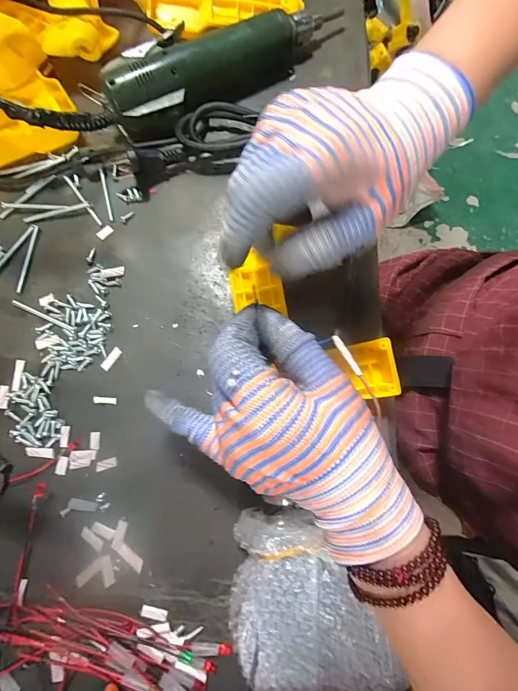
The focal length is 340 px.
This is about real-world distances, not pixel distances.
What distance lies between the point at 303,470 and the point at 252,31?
1.227 ft

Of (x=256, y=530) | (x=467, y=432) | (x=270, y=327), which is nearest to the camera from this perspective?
(x=270, y=327)

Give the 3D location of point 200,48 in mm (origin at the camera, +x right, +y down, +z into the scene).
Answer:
(-51, -261, 300)

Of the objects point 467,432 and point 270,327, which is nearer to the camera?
point 270,327

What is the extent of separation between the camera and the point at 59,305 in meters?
0.288

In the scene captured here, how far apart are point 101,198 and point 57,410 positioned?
19.2 cm

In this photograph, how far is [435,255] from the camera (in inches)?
17.70

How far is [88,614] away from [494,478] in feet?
0.959

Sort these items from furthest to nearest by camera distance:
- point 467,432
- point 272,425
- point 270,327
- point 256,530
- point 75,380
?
point 75,380
point 467,432
point 256,530
point 270,327
point 272,425

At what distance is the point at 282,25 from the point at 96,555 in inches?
18.75

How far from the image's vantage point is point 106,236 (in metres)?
0.304

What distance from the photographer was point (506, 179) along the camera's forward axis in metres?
1.186

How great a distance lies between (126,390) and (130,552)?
0.389 feet

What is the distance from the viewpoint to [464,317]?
31.4 centimetres

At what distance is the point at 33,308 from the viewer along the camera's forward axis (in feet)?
0.945

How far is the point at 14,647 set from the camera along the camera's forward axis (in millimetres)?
231

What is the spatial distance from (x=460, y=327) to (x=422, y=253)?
0.570 feet

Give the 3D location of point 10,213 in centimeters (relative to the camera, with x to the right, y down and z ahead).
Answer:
(-22.4, -11.9, 30.8)

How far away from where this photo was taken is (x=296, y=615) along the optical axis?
22.3 centimetres

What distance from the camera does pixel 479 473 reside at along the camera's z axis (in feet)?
0.771

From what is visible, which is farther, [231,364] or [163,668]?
[163,668]

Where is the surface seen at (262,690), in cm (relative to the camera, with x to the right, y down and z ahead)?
(0.2, 21.9, 21.7)
